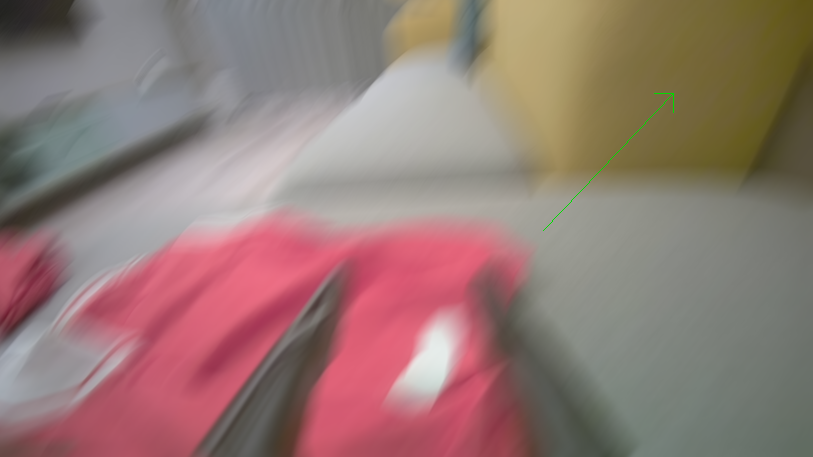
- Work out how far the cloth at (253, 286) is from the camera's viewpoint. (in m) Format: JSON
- {"result_m": 0.28}
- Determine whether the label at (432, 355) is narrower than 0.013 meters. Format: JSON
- {"result": false}
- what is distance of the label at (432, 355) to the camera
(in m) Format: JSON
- {"result_m": 0.19}
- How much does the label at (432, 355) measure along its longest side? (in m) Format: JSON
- {"result_m": 0.06}
